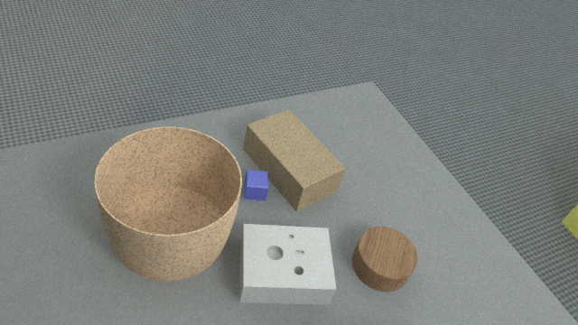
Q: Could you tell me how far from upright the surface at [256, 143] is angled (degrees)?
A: approx. 1°
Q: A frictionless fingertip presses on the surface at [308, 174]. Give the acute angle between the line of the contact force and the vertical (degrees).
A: approx. 0°
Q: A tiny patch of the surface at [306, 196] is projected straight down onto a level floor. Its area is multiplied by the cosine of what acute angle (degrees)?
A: approx. 90°
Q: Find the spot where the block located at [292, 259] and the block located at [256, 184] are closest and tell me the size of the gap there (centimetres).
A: approx. 5 cm
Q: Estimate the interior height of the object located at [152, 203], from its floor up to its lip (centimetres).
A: approx. 8 cm
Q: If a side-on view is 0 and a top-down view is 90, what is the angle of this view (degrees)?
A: approx. 46°
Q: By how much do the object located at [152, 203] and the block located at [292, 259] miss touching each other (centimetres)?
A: approx. 1 cm
